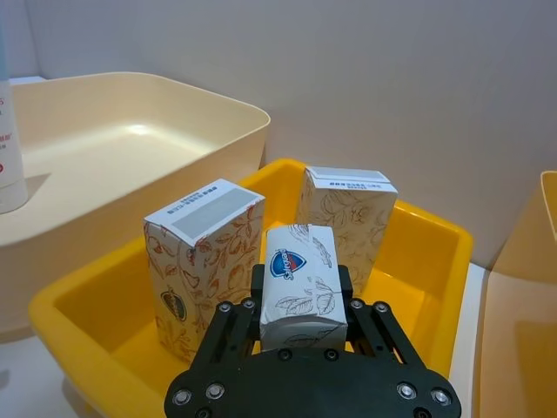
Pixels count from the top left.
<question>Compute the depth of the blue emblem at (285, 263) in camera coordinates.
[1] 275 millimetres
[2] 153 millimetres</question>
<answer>2</answer>
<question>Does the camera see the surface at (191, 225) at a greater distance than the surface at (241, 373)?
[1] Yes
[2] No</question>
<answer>1</answer>
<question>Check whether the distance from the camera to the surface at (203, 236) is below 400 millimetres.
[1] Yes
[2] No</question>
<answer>1</answer>
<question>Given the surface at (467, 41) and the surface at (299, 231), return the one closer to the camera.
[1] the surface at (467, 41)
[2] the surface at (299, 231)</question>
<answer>2</answer>
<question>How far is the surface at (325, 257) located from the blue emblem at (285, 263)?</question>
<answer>18 millimetres</answer>
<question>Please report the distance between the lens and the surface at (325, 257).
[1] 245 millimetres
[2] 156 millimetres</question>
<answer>2</answer>
